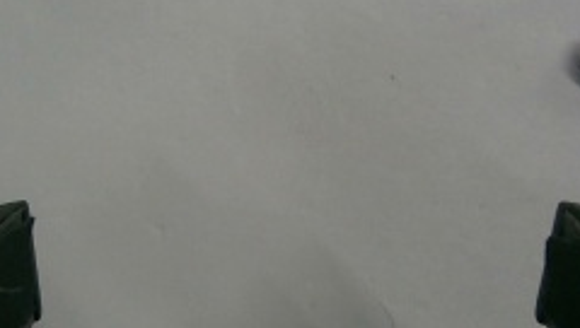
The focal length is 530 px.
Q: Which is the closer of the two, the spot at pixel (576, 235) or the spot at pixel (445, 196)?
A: The spot at pixel (576, 235)
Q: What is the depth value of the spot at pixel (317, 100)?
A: About 173 millimeters
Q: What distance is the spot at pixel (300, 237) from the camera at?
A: About 151 millimeters
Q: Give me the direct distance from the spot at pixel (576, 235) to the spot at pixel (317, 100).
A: About 100 millimeters
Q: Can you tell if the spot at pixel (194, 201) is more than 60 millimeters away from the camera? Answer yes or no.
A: Yes
